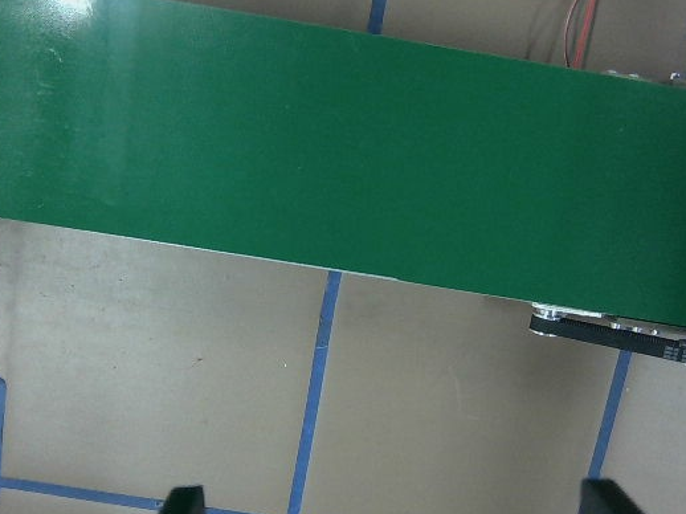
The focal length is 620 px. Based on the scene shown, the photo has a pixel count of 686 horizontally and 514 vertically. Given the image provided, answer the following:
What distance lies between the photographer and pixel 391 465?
0.499m

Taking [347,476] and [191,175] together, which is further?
[347,476]

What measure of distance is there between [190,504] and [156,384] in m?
0.375

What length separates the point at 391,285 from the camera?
476mm

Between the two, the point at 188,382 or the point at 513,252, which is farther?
the point at 188,382

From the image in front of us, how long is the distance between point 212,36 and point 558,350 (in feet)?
1.120

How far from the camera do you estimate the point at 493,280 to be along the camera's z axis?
400 millimetres

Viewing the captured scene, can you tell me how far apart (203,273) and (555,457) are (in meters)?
0.320

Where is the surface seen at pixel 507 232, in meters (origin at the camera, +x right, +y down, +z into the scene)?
(0.106, -0.016, 0.396)

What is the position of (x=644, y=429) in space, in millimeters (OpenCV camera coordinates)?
(244, 140, 495)

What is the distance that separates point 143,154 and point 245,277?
4.99 inches

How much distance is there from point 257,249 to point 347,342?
4.93 inches

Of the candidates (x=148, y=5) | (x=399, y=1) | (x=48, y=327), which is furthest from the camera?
(x=48, y=327)

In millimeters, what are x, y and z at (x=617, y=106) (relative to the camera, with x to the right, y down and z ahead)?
(170, -93, 384)

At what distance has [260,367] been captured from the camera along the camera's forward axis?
1.592ft

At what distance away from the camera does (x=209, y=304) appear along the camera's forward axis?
477 millimetres

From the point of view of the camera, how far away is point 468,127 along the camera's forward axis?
386 millimetres

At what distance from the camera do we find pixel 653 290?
403 mm

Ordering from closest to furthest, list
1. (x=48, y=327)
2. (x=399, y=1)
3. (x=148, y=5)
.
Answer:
(x=148, y=5) < (x=399, y=1) < (x=48, y=327)

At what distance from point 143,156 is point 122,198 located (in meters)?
0.030

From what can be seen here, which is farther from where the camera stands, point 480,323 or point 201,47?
point 480,323

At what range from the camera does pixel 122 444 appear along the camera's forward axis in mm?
495

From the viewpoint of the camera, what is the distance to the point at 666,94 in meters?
0.383
